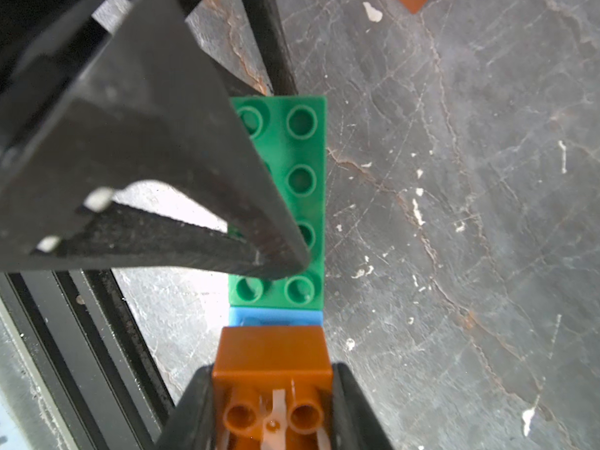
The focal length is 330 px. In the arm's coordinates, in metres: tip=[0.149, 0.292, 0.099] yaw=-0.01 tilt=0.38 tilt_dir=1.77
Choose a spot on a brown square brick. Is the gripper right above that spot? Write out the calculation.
Brown square brick: pixel (273, 411)
Spot straight below the gripper: (272, 382)
Gap right in the picture ≈ 0.001 m
Gap up in the picture ≈ -0.003 m
Picture right, in the arm's axes = (cos(yaw), sin(yaw)) = (cos(-0.01), sin(-0.01)) = (1.000, -0.010)
Picture up, in the arm's axes = (-sin(yaw), cos(yaw)) = (0.010, 1.000)
Move = gap right × picture right + gap up × picture up = 0.001 × (1.000, -0.010) + (-0.003) × (0.010, 1.000) = (0.001, -0.003) m
Goal = tip + move = (0.149, 0.292) + (0.001, -0.003) = (0.150, 0.289) m
Length of the move = √(0.001² + (-0.003)²) = 0.003 m
Lined up (within 0.02 m)? 0.003 < 0.02, so yes
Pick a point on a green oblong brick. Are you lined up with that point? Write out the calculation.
Green oblong brick: pixel (299, 186)
Spot straight below the gripper: (272, 382)
Gap right in the picture ≈ 0.006 m
Gap up in the picture ≈ 0.052 m
Picture right, in the arm's axes = (cos(yaw), sin(yaw)) = (cos(-0.01), sin(-0.01)) = (1.000, -0.010)
Picture up, in the arm's axes = (-sin(yaw), cos(yaw)) = (0.010, 1.000)
Move = gap right × picture right + gap up × picture up = 0.006 × (1.000, -0.010) + 0.052 × (0.010, 1.000) = (0.007, 0.052) m
Goal = tip + move = (0.149, 0.292) + (0.007, 0.052) = (0.156, 0.344) m
Length of the move = √(0.007² + 0.052²) = 0.052 m
Lined up (within 0.02 m)? 0.052 ≥ 0.02, so no
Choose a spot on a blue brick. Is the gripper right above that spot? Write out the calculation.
Blue brick: pixel (276, 319)
Spot straight below the gripper: (272, 382)
Gap right in the picture ≈ 0.000 m
Gap up in the picture ≈ 0.011 m
Picture right, in the arm's axes = (cos(yaw), sin(yaw)) = (cos(-0.01), sin(-0.01)) = (1.000, -0.010)
Picture up, in the arm's axes = (-sin(yaw), cos(yaw)) = (0.010, 1.000)
Move = gap right × picture right + gap up × picture up = 0.000 × (1.000, -0.010) + 0.011 × (0.010, 1.000) = (0.000, 0.011) m
Goal = tip + move = (0.149, 0.292) + (0.000, 0.011) = (0.149, 0.303) m
Length of the move = √(0.000² + 0.011²) = 0.011 m
Lined up (within 0.02 m)? 0.011 < 0.02, so yes
